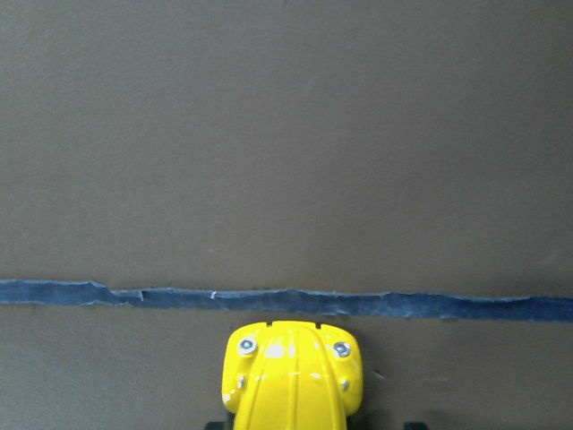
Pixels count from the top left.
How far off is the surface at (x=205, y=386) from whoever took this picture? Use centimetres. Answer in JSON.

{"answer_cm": 16}

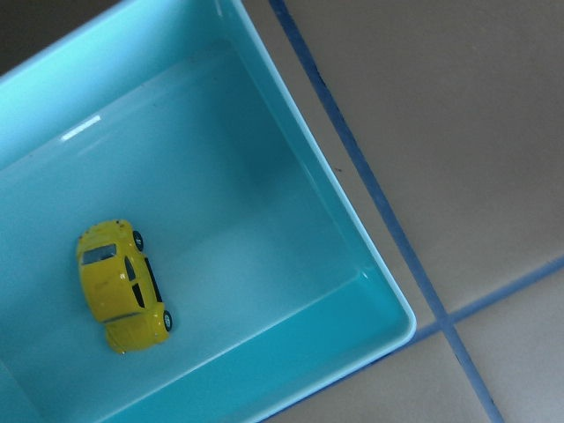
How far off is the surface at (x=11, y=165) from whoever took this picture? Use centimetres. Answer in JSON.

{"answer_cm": 32}

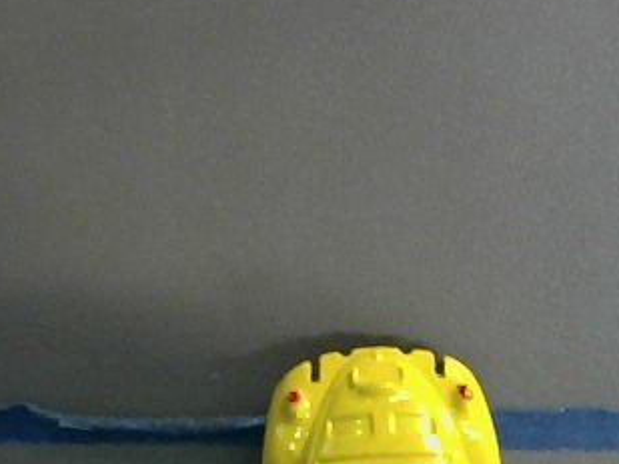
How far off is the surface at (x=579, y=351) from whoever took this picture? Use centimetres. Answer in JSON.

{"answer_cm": 19}

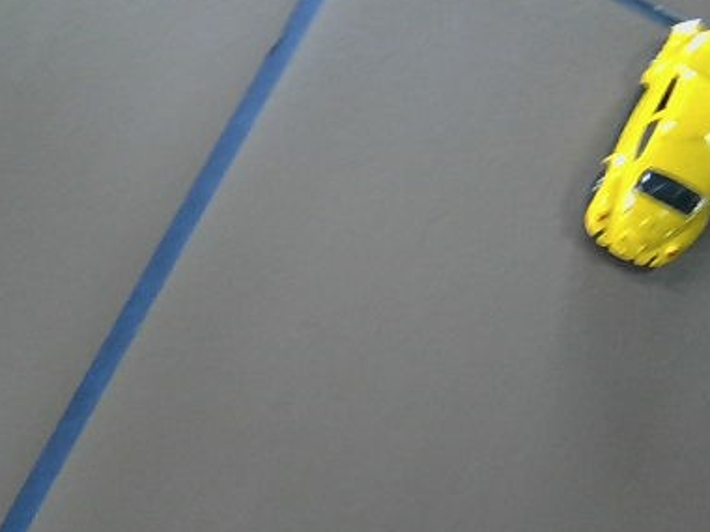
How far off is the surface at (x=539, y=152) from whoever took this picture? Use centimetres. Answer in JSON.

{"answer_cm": 39}

